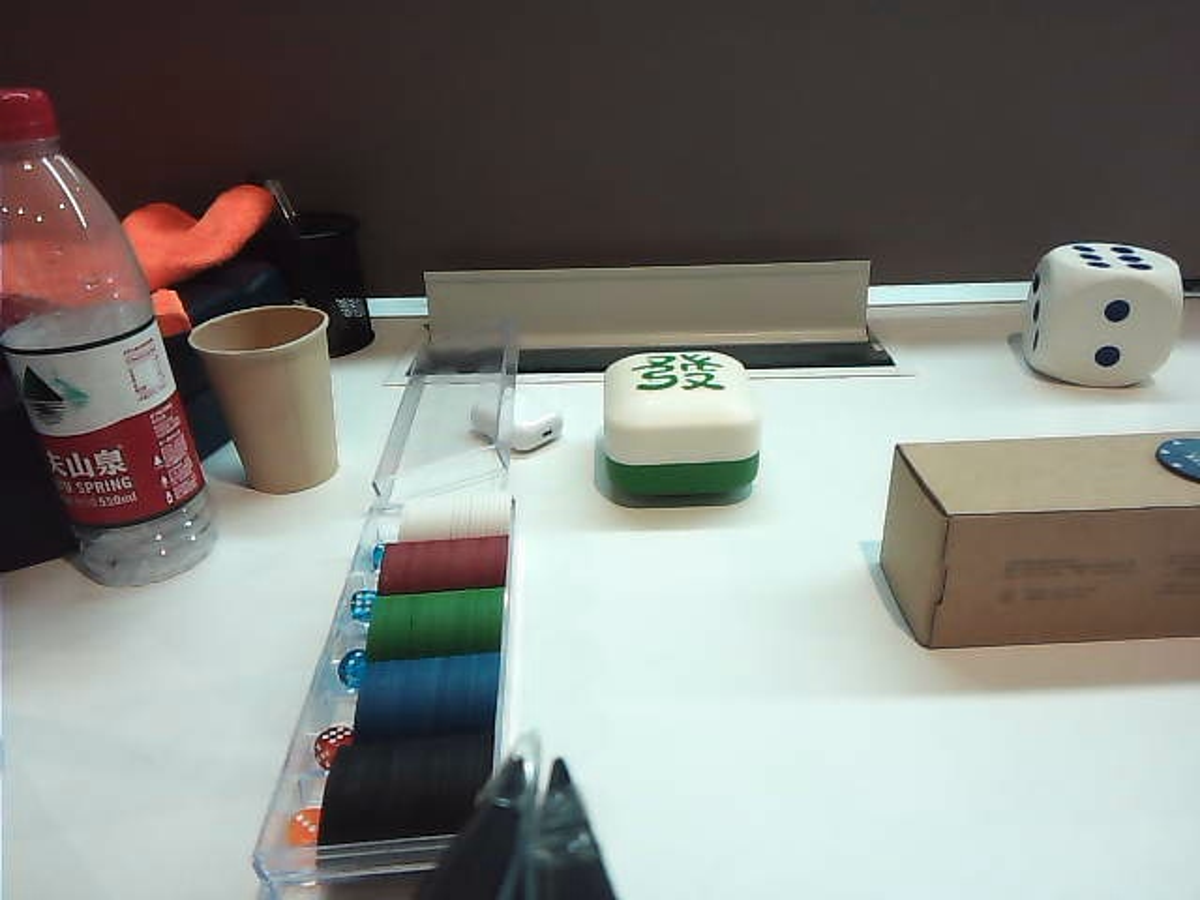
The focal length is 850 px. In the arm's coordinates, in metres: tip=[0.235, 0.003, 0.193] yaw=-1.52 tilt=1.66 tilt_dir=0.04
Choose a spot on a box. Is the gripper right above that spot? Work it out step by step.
Box: at (1043, 539)
Where the gripper would land: below the picture
Error right in the picture ≈ 0.174 m
Error up in the picture ≈ 0.230 m
Picture right, in the arm's axes = (cos(yaw), sin(yaw)) = (cos(-1.52), sin(-1.52)) = (0.051, -0.999)
Picture up, in the arm's axes = (-sin(yaw), cos(yaw)) = (0.999, 0.051)
Move = error right × picture right + error up × picture up = 0.174 × (0.051, -0.999) + 0.230 × (0.999, 0.051) = (0.239, -0.162) m
Target = tip + move = (0.235, 0.003) + (0.239, -0.162) = (0.474, -0.159) m
Distance to move = √(0.239² + (-0.162)²) = 0.289 m
Lined up (within 0.02 m)? 0.289 ≥ 0.02, so no
